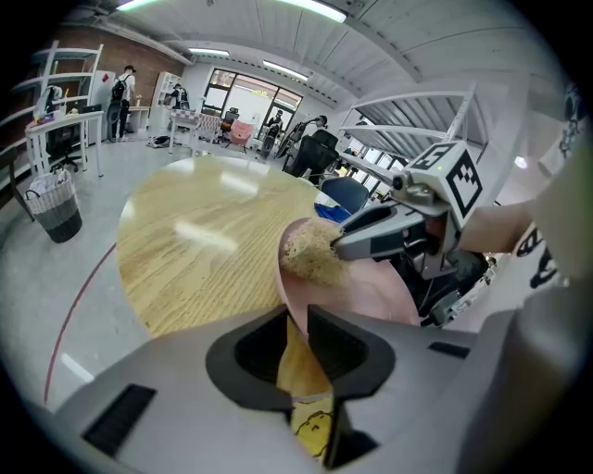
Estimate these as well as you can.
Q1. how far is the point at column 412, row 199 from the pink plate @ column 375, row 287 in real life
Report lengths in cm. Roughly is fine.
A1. 16 centimeters

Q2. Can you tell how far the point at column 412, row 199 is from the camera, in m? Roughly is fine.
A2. 0.13 meters

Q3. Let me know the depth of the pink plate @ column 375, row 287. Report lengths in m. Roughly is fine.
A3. 0.22 meters

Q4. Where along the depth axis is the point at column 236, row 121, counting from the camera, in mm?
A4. 3418 millimeters

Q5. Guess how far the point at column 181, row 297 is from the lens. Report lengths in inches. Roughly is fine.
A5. 4 inches

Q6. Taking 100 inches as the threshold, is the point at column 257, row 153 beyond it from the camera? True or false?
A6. true

